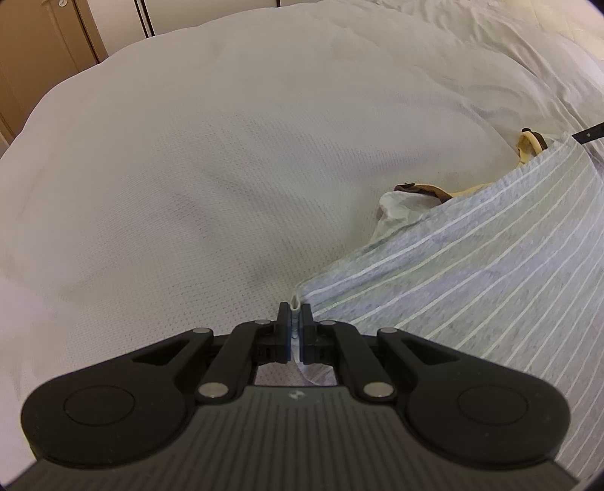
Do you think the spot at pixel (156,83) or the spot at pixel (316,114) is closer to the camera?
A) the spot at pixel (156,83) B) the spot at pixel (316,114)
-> B
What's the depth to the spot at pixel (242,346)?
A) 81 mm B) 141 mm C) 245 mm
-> A
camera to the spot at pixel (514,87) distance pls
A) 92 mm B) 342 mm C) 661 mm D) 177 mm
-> B
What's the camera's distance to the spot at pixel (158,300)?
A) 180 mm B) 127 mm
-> A
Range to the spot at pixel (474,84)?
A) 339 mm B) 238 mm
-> A
